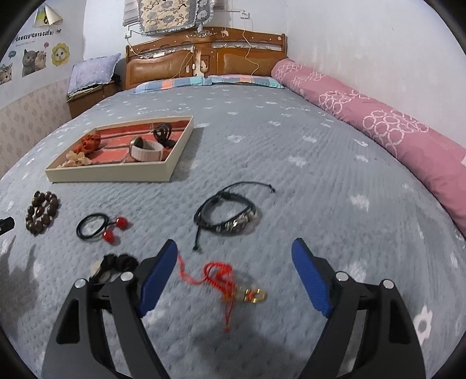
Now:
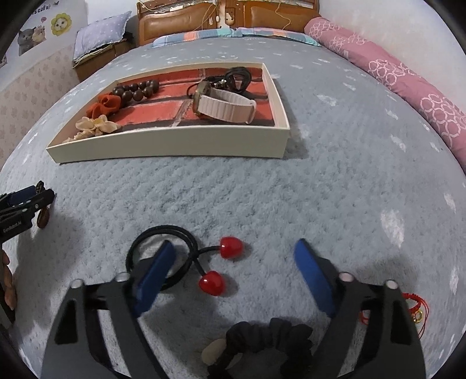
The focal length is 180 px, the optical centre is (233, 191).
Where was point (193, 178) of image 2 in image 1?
[119, 193]
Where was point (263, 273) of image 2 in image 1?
[132, 235]
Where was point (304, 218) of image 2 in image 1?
[164, 212]
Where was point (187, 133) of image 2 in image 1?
[120, 168]
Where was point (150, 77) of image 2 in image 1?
[117, 128]
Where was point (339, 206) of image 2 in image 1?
[191, 206]
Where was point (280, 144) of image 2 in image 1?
[164, 172]
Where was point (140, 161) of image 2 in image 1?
[97, 184]
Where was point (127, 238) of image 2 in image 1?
[82, 219]
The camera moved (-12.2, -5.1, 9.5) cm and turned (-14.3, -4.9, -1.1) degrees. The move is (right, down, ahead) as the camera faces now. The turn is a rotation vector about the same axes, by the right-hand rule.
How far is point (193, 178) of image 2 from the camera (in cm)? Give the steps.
Match in image 1: (119, 193)
Lens distortion: too large to triangulate
Depth by eye ≈ 15.2 cm
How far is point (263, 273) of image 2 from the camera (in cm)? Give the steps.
Match in image 1: (132, 235)
Lens distortion: too large to triangulate
Depth by eye ≈ 10.6 cm
